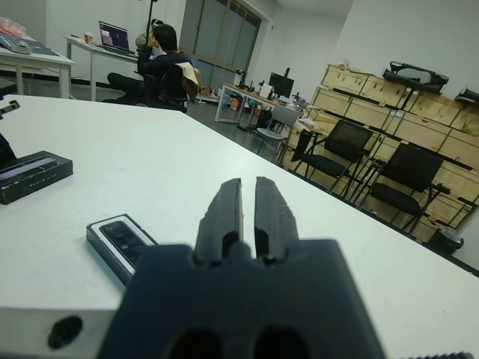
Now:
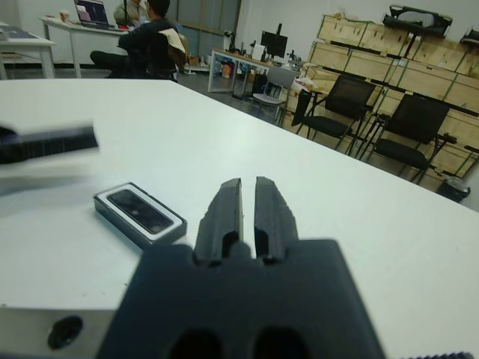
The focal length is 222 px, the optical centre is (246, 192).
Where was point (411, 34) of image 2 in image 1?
[409, 89]
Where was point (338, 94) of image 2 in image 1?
[337, 137]
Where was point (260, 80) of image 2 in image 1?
[265, 116]
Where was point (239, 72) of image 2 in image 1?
[247, 106]
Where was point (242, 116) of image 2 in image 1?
[241, 150]
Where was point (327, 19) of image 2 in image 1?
[331, 68]
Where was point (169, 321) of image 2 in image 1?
on the gripper
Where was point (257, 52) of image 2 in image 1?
[265, 91]
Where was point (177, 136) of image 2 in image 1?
[178, 168]
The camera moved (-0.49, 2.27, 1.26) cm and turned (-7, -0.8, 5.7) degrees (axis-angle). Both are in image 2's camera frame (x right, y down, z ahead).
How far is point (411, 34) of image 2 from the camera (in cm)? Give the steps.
In image 1: (409, 89)
Lens distortion: small
Corrected for the turn = (409, 89) rotated by (7, 0.8, -5.7) degrees = (413, 35)
Disparity in x = 413 - 411 = 2 px, too small to triangulate
Depth ≈ 201.1 cm
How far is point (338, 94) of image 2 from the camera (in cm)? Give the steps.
In image 1: (337, 137)
Lens distortion: small
Corrected for the turn = (337, 137) rotated by (7, 0.8, -5.7) degrees = (337, 97)
Disparity in y = 97 - 94 = 3 px, too small to triangulate
Depth ≈ 232.6 cm
